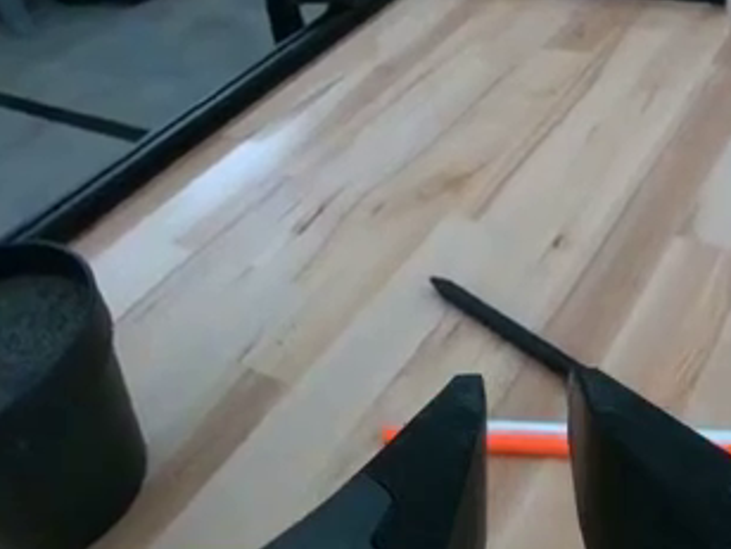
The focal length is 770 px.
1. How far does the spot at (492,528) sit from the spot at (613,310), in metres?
0.135
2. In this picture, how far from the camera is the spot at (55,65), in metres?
2.998
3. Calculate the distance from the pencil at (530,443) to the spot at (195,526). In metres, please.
0.150
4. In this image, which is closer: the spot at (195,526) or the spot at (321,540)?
spot at (321,540)
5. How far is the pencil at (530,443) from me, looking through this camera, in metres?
0.330
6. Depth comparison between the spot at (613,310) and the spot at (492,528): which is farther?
spot at (613,310)
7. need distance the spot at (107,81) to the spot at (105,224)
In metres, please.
2.439
